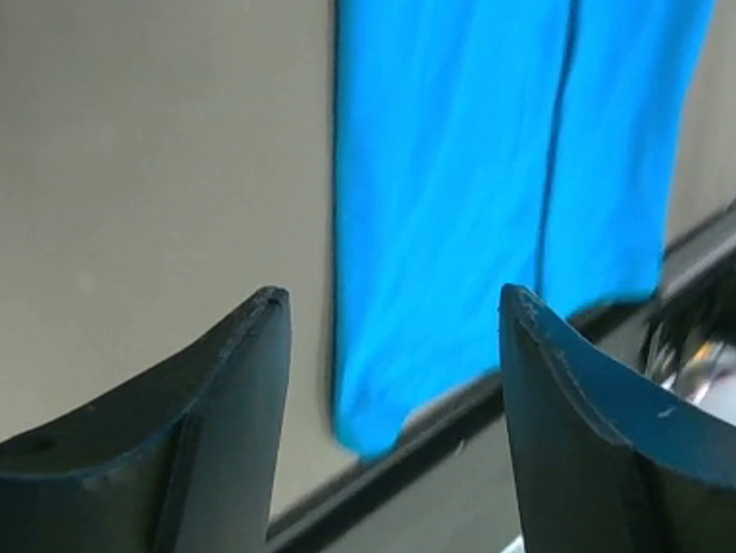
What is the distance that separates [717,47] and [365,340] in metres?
0.282

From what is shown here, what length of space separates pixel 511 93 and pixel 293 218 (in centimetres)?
10.8

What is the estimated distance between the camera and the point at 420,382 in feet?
1.112

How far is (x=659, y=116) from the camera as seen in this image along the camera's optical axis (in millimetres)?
378

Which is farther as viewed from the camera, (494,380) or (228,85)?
(494,380)

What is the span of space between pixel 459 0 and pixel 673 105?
0.173 m

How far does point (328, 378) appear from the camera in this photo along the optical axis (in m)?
0.307

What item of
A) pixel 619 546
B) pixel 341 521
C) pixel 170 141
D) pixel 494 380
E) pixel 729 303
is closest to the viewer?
pixel 619 546

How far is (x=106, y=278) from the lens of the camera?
21.8 centimetres

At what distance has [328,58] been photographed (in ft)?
0.776

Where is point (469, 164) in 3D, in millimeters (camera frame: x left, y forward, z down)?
(-41, 302, -45)

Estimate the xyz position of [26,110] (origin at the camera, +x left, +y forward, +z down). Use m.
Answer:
(0.084, 0.182, -0.040)

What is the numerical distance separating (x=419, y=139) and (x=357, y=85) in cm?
3.9

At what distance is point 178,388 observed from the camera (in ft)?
0.310

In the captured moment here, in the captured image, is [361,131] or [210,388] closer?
[210,388]

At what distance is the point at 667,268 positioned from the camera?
1.632ft

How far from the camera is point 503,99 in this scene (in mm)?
298

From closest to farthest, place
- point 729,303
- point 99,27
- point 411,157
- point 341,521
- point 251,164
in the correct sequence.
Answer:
point 99,27 < point 251,164 < point 411,157 < point 341,521 < point 729,303

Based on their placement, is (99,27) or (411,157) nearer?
(99,27)

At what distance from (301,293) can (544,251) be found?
14.5 cm

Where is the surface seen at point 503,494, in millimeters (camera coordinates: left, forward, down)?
(-81, 460, 129)

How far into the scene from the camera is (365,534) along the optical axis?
37.5 cm

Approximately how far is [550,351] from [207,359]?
0.157ft
